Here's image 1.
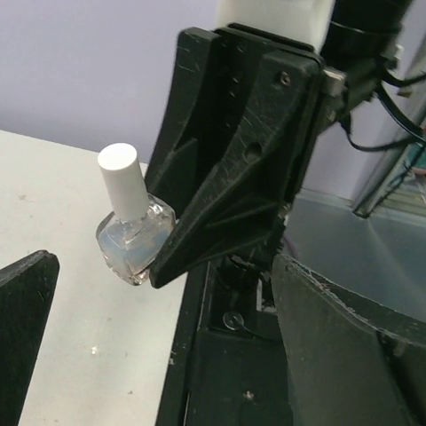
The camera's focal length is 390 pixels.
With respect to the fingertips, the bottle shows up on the left side of the frame.
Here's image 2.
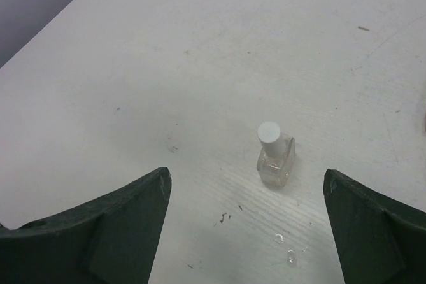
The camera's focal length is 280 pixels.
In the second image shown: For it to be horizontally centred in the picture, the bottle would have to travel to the left.
